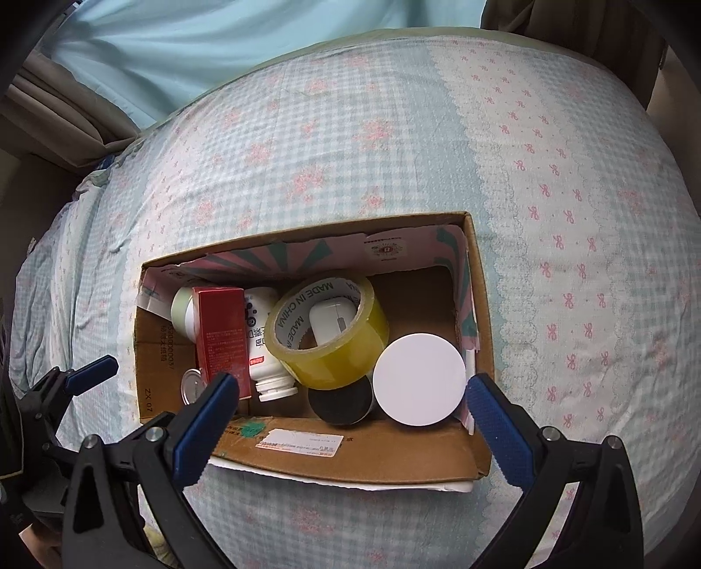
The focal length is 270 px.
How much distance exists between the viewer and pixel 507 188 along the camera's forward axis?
23.1 centimetres

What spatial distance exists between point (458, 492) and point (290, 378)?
0.662 feet

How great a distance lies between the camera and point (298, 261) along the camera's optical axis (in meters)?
0.215

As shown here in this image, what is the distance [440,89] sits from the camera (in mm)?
272

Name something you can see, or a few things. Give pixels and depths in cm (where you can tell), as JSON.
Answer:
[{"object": "checked blue-and-pink floral bedspread", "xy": [394, 145], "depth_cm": 27.5}, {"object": "white bottle", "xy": [260, 347]}, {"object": "white round lid", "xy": [420, 378], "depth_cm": 18.0}, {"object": "black disc", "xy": [342, 402], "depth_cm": 20.0}, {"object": "open cardboard box", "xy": [359, 459], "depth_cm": 16.0}, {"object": "white earbud case", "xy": [334, 324], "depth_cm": 22.9}]

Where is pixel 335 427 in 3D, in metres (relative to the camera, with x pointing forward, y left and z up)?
(0.212, 0.013, -0.109)

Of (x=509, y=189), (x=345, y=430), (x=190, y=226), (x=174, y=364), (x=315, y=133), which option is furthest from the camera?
(x=190, y=226)

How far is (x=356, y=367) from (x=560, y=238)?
241 mm

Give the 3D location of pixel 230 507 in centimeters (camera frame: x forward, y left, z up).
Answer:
(24.7, 15.9, -27.3)

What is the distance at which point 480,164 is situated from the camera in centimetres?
24.3

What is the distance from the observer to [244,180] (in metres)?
0.327

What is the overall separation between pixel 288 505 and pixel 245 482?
0.198ft

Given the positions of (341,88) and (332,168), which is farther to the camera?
(341,88)

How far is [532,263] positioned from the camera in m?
0.217

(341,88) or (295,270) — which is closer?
(295,270)

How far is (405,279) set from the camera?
245 mm

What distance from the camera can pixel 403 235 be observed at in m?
0.175
